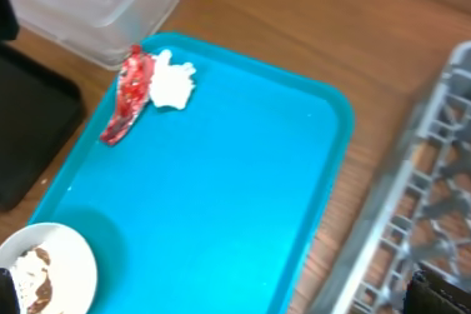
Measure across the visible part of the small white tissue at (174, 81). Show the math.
Real span ≈ 5.4 cm
Edges: (153, 76), (194, 86)
Span in the image = √((194 − 153)² + (86 − 76)²) = 42 px
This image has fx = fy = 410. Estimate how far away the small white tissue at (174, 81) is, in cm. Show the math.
Distance from the camera = focal length × real span / span in the image = 410 × 5.4 / 42 = 52.7 cm
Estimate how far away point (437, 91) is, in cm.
40.2
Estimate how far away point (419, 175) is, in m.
0.451
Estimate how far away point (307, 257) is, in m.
0.446
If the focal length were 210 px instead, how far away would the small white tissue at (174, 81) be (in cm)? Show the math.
Distance from the camera = focal length × real span / span in the image = 210 × 5.4 / 42 = 27.0 cm
